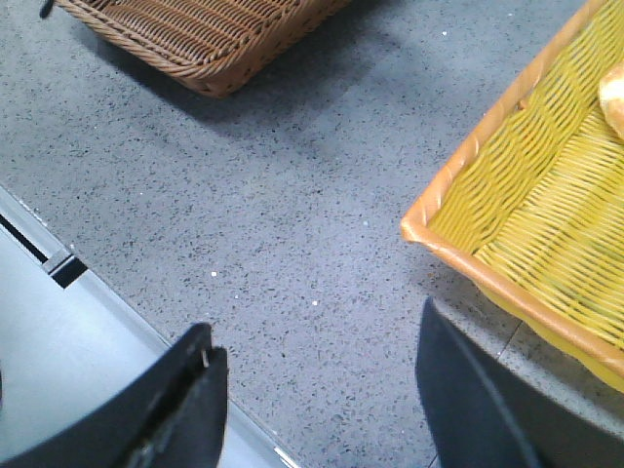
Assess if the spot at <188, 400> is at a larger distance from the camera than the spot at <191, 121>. No.
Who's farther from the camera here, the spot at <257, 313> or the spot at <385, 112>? spot at <385, 112>
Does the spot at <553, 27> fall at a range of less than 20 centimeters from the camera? No.
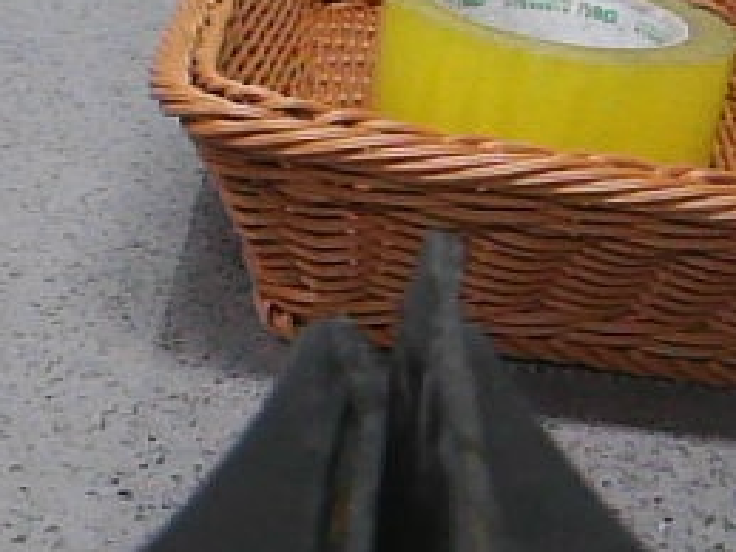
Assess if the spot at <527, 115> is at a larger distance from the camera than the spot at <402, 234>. Yes.
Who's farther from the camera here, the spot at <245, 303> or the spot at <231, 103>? spot at <245, 303>
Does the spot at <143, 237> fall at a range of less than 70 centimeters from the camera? Yes.
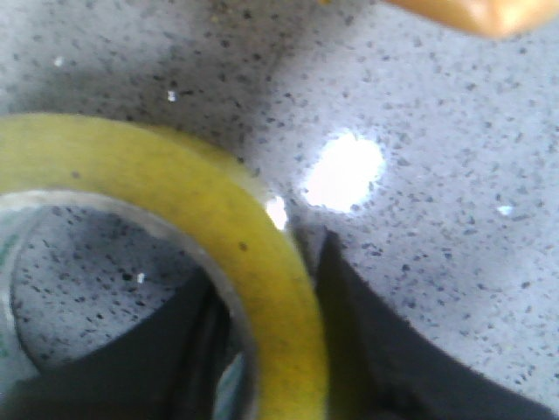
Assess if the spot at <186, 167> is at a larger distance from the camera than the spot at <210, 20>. No.
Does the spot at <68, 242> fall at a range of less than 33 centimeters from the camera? Yes.
